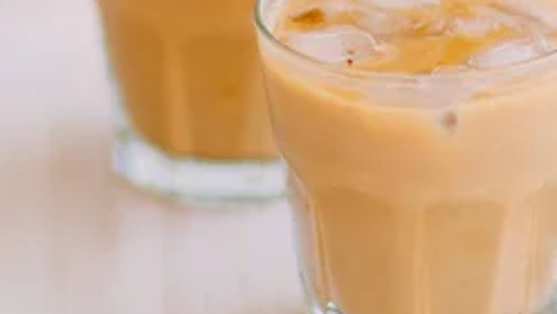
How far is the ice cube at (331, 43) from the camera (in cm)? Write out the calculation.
Edge pixels: (285, 43), (377, 47)
Physical size ≈ 2.1 cm
Apparent size = √((377 - 285)² + (47 - 43)²) = 92 px
Focal length ≈ 3760 px
Distance = focal length × physical size / apparent size = 3760 × 2.1 / 92 = 85.8 cm
